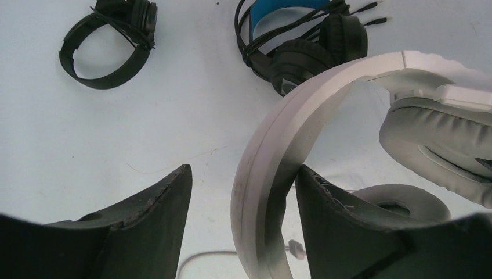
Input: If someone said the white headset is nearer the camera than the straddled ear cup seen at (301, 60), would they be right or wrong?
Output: right
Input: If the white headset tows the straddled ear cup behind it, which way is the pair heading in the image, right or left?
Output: right
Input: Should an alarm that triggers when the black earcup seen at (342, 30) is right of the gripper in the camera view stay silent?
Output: no
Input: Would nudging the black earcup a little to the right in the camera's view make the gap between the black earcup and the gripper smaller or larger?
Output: larger
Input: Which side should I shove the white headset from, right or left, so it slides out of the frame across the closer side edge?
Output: left
